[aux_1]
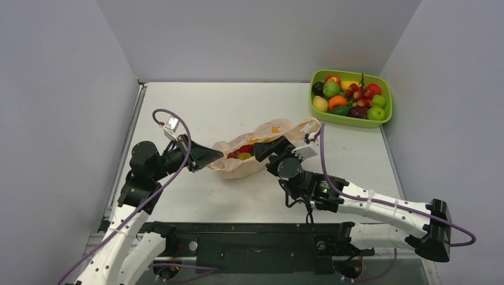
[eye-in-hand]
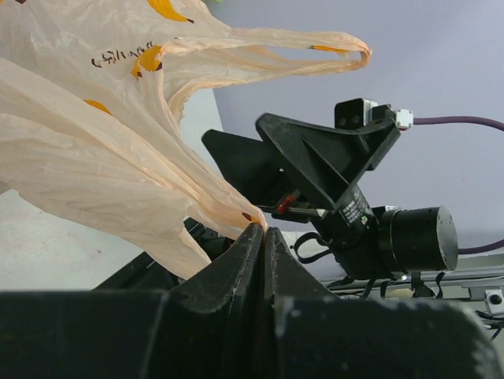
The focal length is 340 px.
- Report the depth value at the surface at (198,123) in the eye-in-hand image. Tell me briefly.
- 29.1 inches.
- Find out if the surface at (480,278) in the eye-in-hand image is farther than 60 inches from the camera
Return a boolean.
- False
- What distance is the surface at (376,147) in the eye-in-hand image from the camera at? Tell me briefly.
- 10.2 inches or so.
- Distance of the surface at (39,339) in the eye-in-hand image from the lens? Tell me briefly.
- About 1.2 inches from the camera.
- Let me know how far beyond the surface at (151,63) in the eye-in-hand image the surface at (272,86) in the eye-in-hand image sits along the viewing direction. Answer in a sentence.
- The gap is 24.6 inches.
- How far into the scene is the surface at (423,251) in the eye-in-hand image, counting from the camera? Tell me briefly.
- About 11.1 inches.
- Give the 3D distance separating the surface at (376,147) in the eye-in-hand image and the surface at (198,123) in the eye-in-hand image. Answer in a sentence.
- They're about 21.1 inches apart.
